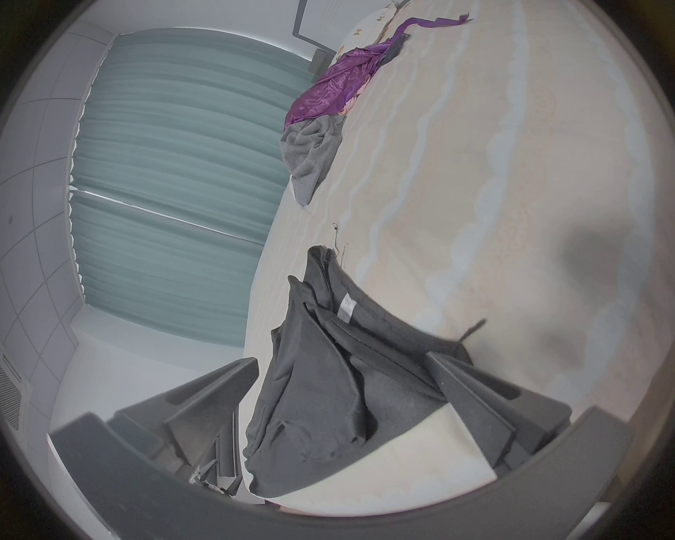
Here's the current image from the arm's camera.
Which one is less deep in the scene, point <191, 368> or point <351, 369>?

point <351, 369>

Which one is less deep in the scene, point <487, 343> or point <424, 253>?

point <487, 343>

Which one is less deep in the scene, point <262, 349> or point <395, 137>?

point <395, 137>

